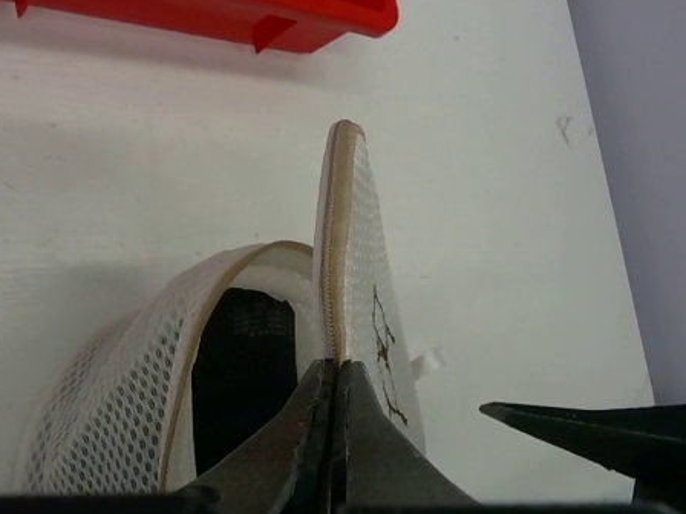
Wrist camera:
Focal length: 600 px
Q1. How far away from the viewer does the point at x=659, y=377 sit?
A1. 76.0 centimeters.

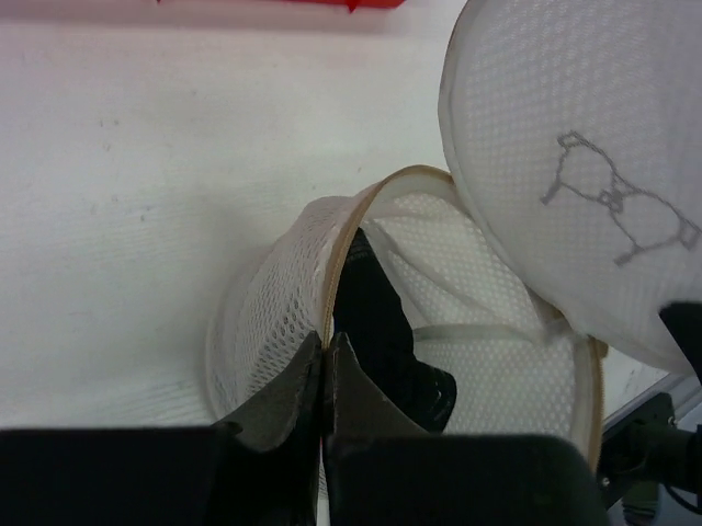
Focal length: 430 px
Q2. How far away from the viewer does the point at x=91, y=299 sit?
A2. 23.6 centimeters.

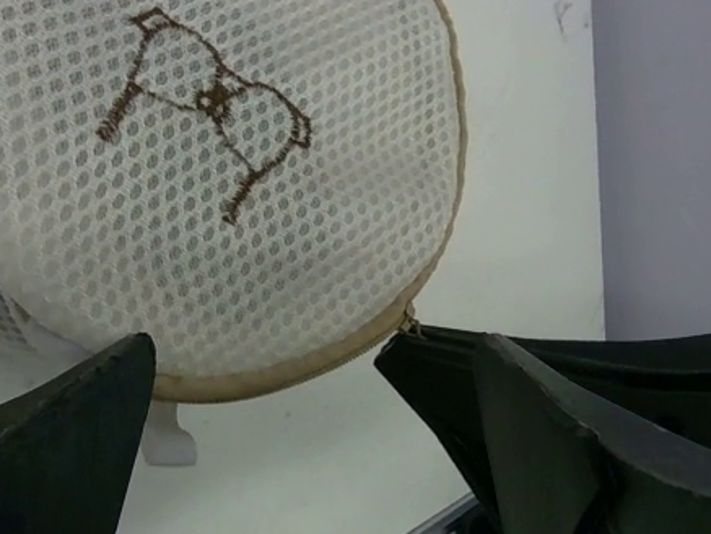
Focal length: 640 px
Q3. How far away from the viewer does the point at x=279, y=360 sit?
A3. 17.5 centimeters.

